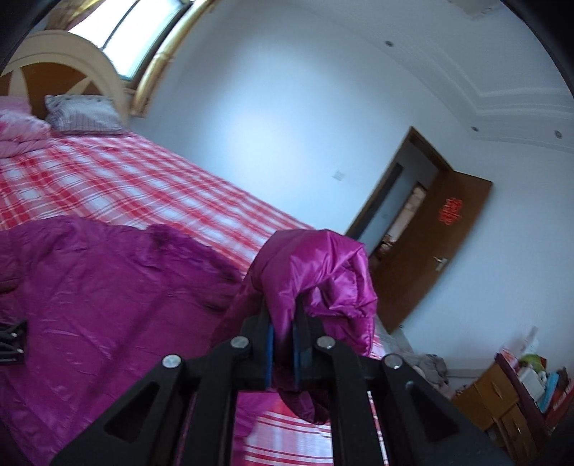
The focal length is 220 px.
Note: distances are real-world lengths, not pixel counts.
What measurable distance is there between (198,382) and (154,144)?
5.476 feet

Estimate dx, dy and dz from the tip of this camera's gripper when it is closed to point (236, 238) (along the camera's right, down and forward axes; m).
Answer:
(-0.145, -0.053, 0.590)

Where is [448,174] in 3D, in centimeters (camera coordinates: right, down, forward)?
(214.1, -89.0, 209.6)

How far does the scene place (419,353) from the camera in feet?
5.413

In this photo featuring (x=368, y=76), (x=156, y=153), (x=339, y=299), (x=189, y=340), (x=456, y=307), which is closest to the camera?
(x=339, y=299)

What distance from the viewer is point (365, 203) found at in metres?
2.326

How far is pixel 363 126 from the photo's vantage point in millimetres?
1994

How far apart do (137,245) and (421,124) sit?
285.1cm

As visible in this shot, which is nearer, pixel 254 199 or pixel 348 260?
pixel 348 260

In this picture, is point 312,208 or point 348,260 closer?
point 348,260

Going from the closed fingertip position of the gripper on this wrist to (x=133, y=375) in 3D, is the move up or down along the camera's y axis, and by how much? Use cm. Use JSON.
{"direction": "down", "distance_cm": 12.2}

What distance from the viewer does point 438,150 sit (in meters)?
2.011

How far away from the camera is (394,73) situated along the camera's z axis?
1696mm

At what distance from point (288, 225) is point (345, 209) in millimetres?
1355

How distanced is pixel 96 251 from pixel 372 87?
8.722 ft

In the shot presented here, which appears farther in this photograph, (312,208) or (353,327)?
(312,208)

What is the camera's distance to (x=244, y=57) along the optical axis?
1.679 m

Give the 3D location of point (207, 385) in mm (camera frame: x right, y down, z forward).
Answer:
(-21, 42, 52)

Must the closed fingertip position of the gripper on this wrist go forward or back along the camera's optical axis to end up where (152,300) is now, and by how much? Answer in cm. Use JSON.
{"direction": "forward", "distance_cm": 17.9}

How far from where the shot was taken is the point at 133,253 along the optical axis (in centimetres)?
34.8

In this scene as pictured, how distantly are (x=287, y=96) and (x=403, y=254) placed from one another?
7.390 ft

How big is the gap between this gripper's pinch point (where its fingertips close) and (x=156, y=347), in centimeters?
22.7

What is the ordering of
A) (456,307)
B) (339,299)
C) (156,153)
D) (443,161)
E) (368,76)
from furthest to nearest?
(443,161)
(368,76)
(456,307)
(156,153)
(339,299)

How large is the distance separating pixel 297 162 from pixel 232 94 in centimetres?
102.5

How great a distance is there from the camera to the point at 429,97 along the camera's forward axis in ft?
5.771

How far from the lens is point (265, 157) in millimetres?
2145

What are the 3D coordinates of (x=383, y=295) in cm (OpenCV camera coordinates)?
(125.5, 63.7, 242.2)
